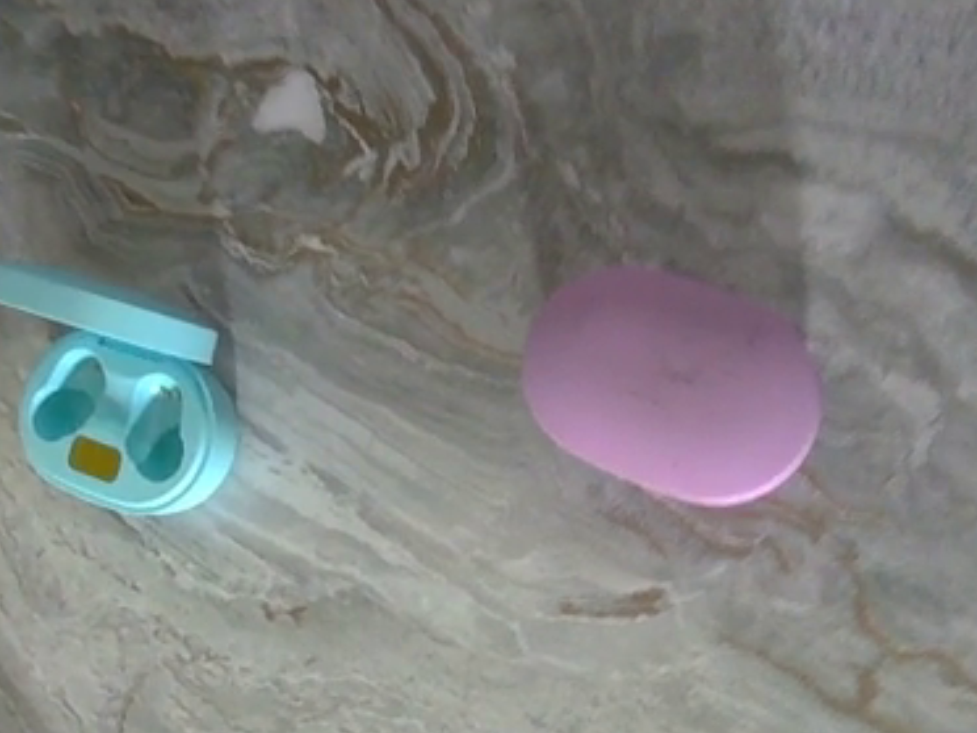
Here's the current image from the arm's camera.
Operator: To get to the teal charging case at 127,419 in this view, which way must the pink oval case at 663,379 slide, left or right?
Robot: left
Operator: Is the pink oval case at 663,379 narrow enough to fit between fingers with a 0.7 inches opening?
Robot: no
